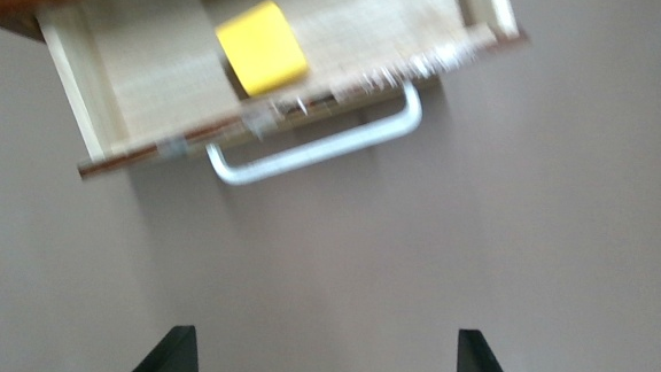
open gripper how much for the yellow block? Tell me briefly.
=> I'd estimate 4.9 cm.
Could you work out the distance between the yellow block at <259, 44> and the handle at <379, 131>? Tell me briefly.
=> My estimate is 10.8 cm.
